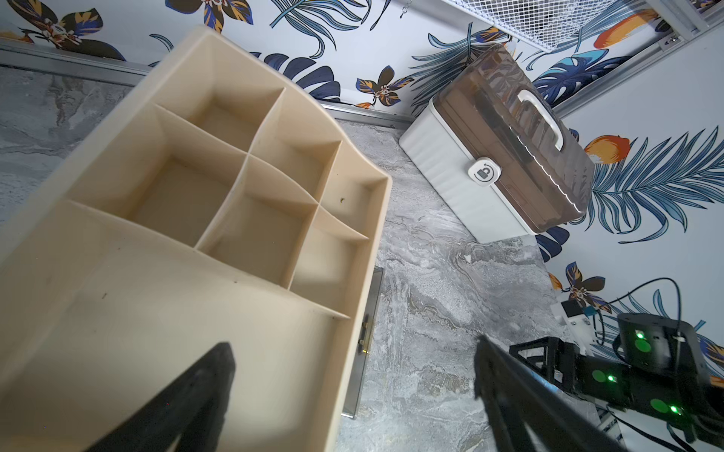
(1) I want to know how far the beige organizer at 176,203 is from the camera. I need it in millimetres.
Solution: 160
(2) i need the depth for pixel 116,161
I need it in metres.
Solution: 0.119
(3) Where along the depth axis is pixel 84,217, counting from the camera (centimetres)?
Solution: 11.2
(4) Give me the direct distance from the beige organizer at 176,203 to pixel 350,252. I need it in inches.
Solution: 4.8
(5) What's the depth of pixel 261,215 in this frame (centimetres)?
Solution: 17.9
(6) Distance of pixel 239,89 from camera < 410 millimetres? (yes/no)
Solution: Yes
